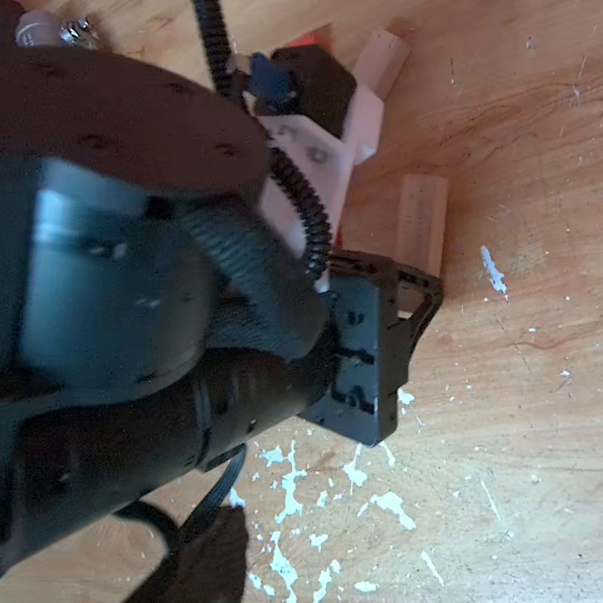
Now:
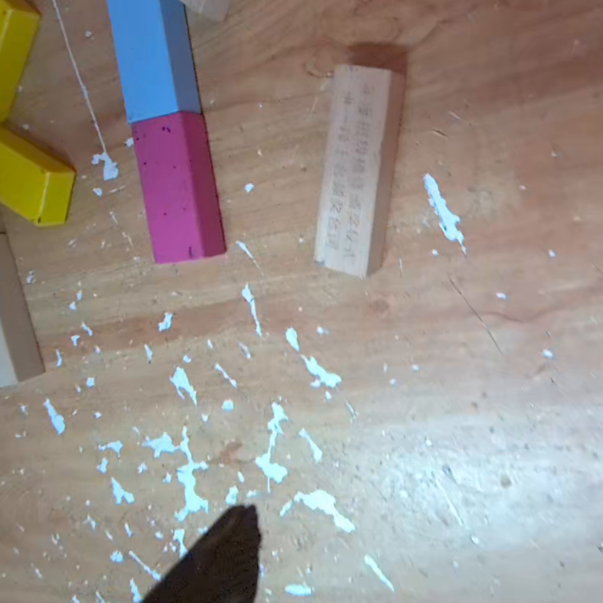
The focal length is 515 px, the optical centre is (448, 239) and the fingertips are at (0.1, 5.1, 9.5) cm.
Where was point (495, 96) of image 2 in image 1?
[529, 193]
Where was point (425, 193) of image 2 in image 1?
[481, 258]
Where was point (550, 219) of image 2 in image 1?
[566, 273]
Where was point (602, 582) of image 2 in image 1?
out of view
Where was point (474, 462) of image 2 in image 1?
[511, 464]
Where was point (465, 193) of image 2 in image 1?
[508, 258]
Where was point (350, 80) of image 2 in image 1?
[412, 184]
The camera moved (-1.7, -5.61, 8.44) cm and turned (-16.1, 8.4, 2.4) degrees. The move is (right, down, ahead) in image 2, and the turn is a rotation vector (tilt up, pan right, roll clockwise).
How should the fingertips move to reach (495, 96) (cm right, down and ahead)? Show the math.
In image 1: (529, 193)
Lens distortion: small, but non-square pixels can throw off triangulation
Depth: about 19.5 cm
Right of the camera: about 1.8 cm
Down from the camera: about -5.0 cm
From the fingertips = (right, down, depth) - fingertips = (1.8, -5.0, 19.5) - (0.1, 5.1, 9.5) = (1.7, -10.1, 10.0) cm
Between the fingers? no
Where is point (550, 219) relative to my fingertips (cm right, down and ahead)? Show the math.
In image 1: (566, 273)
Lens distortion: small
Corrected for the turn = (566, 273) rotated by (16.1, -8.4, -2.4) degrees = (488, 124)
Shift in y = 124 - 219 = -95 px
Pixels from centre = 124 - 239 = -115 px
Depth = (focal length * move down - pixels from centre * move ahead) / shift = (515 * (-5.61) - (-115) * 8.44) / (-95) = (-2889.15 - (-970.6)) / (-95) = -1918.55 / (-95) = 20.2 cm
Right of the camera = (x - centre x) * depth / focal length = (550 - 448) * 20.2 / 515 = 4.0 cm
Down from the camera = (y - centre y) * depth / focal length = (219 - 239) * 20.2 / 515 = -0.8 cm
From the fingertips = (right, down, depth) - fingertips = (4.0, -0.8, 20.2) - (0.1, 5.1, 9.5) = (3.9, -5.9, 10.7) cm
Between the fingers? no
